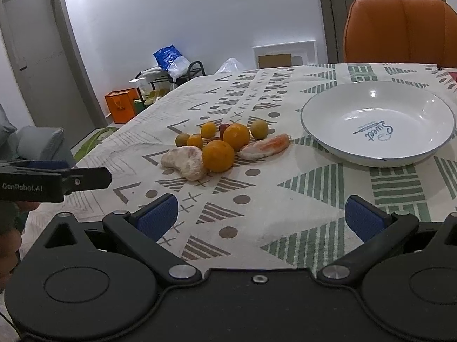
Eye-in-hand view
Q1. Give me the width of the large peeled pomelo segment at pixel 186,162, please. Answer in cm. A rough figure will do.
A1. 4 centimetres.

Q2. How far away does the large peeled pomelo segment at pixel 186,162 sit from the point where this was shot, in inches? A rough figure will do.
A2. 13 inches.

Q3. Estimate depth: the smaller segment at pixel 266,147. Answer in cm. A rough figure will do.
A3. 33 centimetres.

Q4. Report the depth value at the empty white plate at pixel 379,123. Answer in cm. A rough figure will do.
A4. 34 centimetres.

